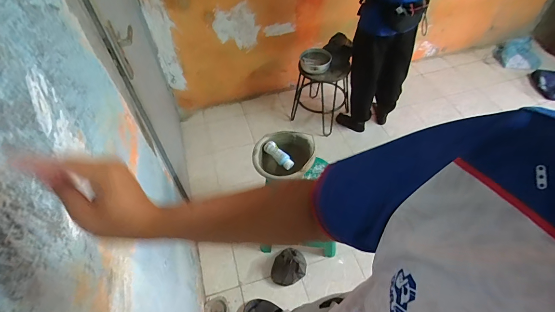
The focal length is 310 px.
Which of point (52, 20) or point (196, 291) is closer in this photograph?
point (52, 20)

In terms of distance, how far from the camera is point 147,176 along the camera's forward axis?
117.7 cm

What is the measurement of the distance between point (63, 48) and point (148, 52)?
4.552 ft

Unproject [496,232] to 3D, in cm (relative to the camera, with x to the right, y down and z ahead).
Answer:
(14.4, 5.0, 20.1)

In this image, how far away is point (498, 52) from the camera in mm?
2250

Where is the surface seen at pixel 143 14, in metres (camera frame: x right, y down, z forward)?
(-0.798, -0.844, 1.829)

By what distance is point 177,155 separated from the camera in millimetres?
2307

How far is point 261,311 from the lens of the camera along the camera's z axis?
4.415 ft

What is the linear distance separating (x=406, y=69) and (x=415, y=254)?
1.827 m

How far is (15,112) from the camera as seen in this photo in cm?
47.0

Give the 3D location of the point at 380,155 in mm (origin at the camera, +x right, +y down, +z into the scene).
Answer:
(114, -1, 339)

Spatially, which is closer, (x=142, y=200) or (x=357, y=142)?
(x=142, y=200)

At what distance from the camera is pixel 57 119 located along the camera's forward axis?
0.590m

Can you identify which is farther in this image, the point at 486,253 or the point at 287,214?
the point at 287,214

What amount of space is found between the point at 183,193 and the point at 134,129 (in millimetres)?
573

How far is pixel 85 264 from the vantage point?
0.562 meters

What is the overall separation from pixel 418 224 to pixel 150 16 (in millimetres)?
2041

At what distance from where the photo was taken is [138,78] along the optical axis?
6.466ft

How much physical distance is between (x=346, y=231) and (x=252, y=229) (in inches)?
4.87

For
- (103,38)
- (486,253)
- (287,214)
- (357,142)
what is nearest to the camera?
(486,253)

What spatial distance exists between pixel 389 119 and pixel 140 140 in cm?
156.4

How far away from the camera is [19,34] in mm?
531

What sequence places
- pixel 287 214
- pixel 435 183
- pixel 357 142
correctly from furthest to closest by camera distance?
1. pixel 357 142
2. pixel 287 214
3. pixel 435 183
